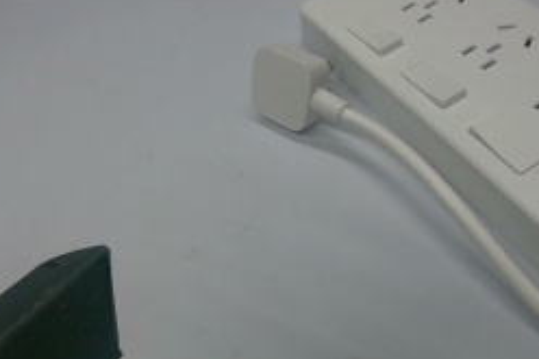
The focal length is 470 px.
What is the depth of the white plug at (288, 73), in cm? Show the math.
Actual span ≈ 3.8 cm
Edges: (274, 123), (297, 46)
Apparent span = √((297 − 274)² + (123 − 46)²) = 80 px
Distance from the camera = focal length × actual span / apparent span = 470 × 3.8 / 80 = 22.3 cm
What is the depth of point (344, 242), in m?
0.208
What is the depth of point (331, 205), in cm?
21.9
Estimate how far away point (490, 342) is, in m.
0.177
